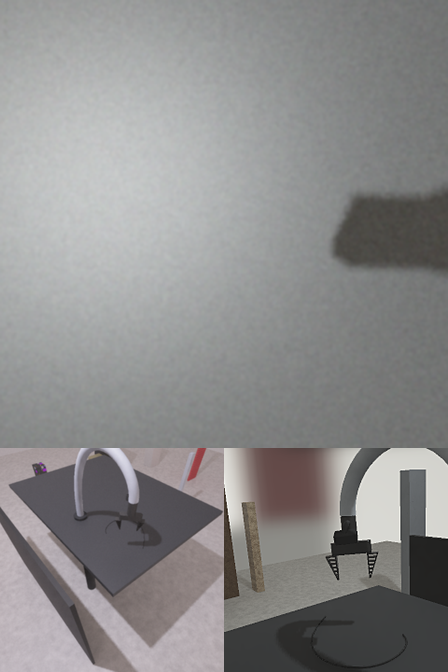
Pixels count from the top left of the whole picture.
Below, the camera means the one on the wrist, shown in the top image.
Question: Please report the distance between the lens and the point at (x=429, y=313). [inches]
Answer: 9.5 in

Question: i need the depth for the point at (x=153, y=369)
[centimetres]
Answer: 26.6 cm

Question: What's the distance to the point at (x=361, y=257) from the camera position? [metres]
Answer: 0.241 m

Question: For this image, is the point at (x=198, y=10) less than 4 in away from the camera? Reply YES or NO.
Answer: NO

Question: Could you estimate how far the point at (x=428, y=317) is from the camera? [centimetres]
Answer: 24.2 cm

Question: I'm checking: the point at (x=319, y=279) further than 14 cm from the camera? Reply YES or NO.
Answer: YES

